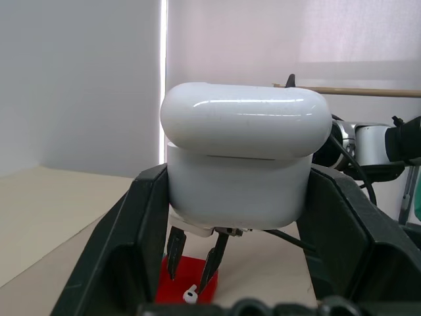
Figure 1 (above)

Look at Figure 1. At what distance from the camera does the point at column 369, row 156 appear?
11.8 inches.
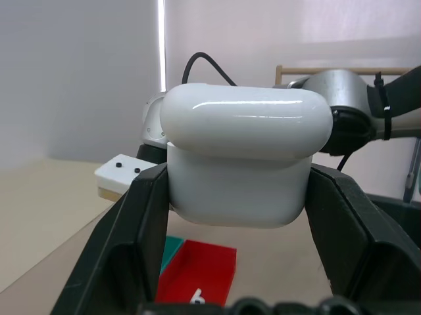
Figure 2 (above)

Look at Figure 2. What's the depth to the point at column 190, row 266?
13.3 inches.
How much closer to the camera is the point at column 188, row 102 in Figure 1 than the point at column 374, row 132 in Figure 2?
7.5 inches.
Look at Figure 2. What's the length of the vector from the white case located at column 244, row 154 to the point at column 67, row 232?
17.4 inches.
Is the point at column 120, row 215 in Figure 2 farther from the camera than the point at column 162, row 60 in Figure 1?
Nope.
